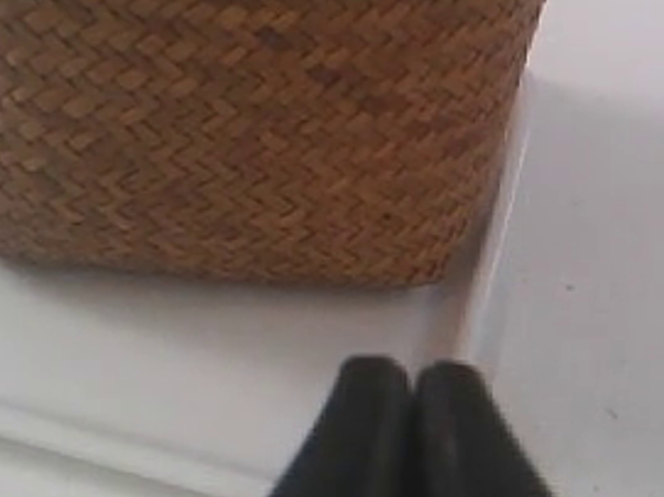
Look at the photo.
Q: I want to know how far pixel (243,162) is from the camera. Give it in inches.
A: 13.3 inches
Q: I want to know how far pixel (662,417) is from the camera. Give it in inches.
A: 14.5 inches
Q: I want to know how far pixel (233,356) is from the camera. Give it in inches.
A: 14.6 inches
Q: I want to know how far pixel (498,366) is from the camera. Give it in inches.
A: 14.9 inches
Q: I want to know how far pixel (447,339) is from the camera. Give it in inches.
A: 15.2 inches
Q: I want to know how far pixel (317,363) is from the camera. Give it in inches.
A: 14.7 inches
